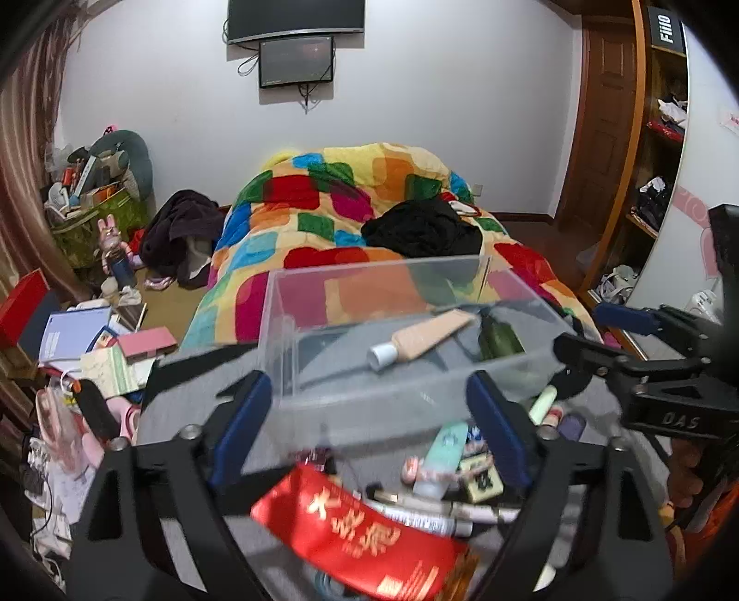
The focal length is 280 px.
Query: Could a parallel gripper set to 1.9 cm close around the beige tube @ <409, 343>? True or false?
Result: False.
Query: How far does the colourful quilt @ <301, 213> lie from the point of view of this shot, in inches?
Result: About 27.7 in.
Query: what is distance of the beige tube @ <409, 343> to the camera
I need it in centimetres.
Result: About 27.7 cm.
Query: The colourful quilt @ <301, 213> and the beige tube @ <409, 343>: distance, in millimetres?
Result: About 546 mm.
